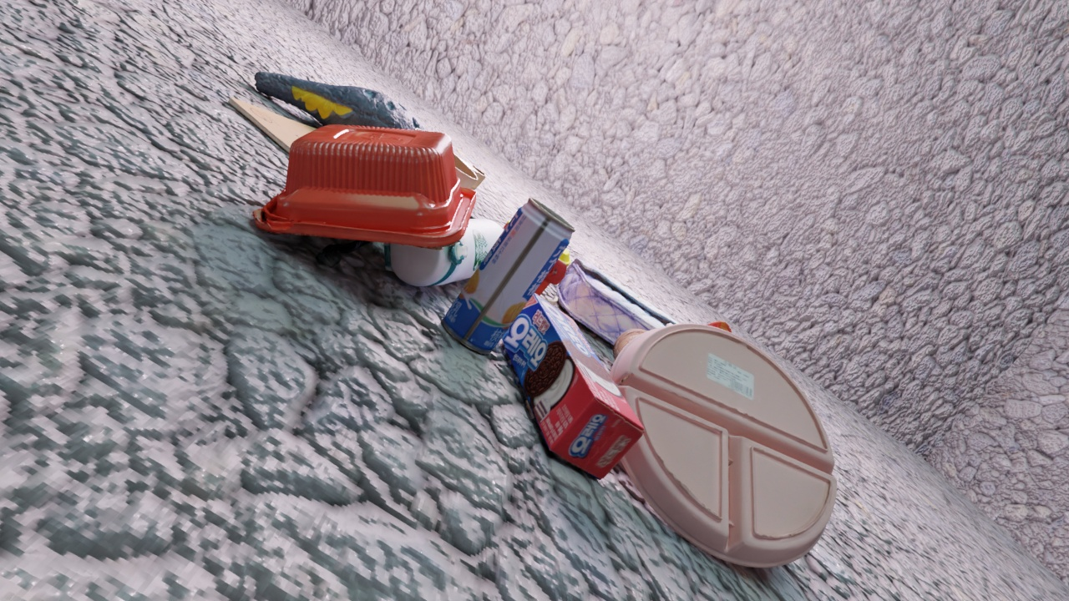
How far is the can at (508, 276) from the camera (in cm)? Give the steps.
Edges: (554, 211), (461, 343)
Actual size across the view ≈ 14.0 cm
Size in the image = sqrt((554 - 461)^2 + (343 - 211)^2) = 161 px
Focal length ≈ 770 px
Depth = focal length * actual size / size in the image = 770 * 14.0 / 161 = 67.0 cm
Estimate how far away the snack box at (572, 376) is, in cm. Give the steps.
Edges: (518, 313), (614, 466)
Actual size across the view ≈ 15.4 cm
Size in the image = sqrt((614 - 518)^2 + (466 - 313)^2) = 181 px
Depth = focal length * actual size / size in the image = 770 * 15.4 / 181 = 65.5 cm
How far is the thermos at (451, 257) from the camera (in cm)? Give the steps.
Edges: (385, 264), (503, 228)
Actual size across the view ≈ 12.6 cm
Size in the image = sqrt((503 - 385)^2 + (264 - 228)^2) = 123 px
Depth = focal length * actual size / size in the image = 770 * 12.6 / 123 = 78.9 cm
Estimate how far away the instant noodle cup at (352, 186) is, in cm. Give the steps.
Edges: (256, 210), (465, 231)
Actual size across the view ≈ 17.7 cm
Size in the image = sqrt((465 - 256)^2 + (231 - 210)^2) = 210 px
Depth = focal length * actual size / size in the image = 770 * 17.7 / 210 = 64.9 cm
